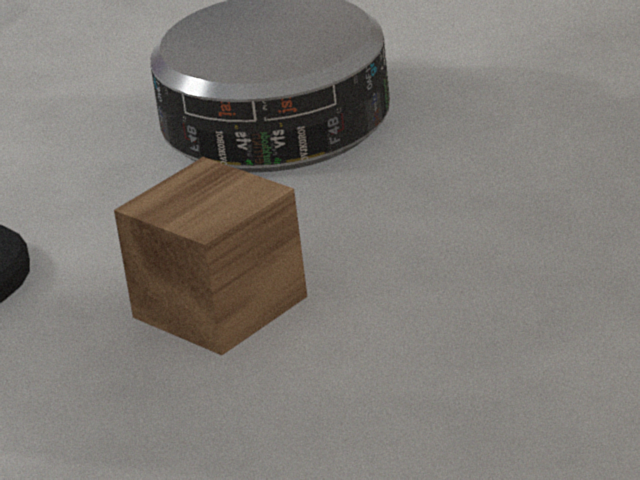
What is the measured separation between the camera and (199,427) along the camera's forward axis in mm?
581

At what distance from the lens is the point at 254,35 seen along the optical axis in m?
0.73

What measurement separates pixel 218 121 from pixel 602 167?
13.3 centimetres

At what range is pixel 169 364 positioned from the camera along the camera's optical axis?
61.1 centimetres

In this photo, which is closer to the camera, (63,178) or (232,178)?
(232,178)

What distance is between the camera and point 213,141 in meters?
0.70

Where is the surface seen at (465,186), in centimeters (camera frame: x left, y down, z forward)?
(-5.0, -1.8, 68.7)

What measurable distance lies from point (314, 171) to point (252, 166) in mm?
22

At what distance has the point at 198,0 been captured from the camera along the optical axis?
847 millimetres

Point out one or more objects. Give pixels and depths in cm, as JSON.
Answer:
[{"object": "block", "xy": [212, 254], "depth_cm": 59.5}]

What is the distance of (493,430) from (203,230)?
106mm

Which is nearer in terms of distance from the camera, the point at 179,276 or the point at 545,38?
the point at 179,276

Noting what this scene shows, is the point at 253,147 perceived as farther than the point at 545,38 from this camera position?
No

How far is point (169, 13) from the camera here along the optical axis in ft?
2.75

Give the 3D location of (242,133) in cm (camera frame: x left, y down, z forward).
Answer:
(2.7, -3.7, 69.9)

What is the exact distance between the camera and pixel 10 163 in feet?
2.42

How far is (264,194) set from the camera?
615 millimetres

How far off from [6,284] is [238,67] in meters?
0.12
